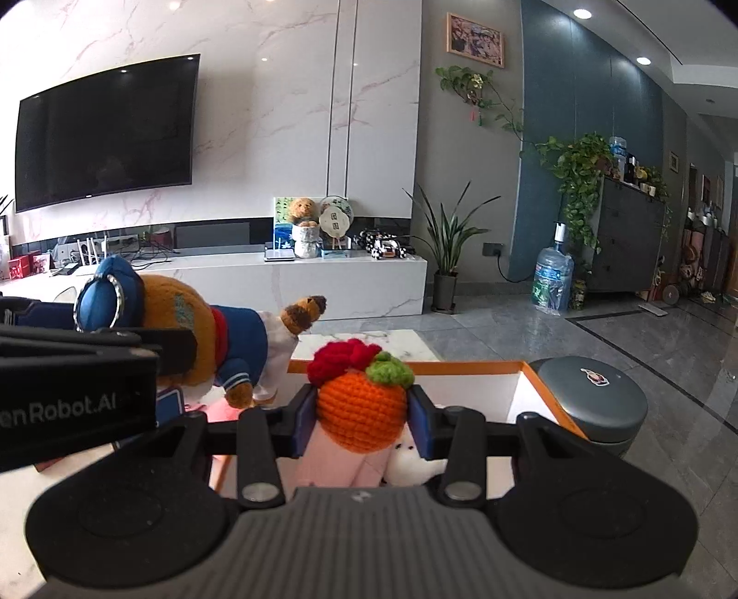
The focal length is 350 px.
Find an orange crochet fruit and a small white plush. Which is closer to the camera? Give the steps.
Orange crochet fruit: pixel (362, 414), depth ≈ 11.5 cm
Small white plush: pixel (408, 468), depth ≈ 28.3 cm
Depths: 11.5 < 28.3
Closer to the camera: orange crochet fruit
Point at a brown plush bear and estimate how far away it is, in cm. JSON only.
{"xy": [303, 208], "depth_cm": 162.0}
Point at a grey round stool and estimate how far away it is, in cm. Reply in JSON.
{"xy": [600, 398], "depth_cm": 47.2}
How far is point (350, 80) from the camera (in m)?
1.526
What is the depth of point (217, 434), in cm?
8.3
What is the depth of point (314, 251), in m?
1.673
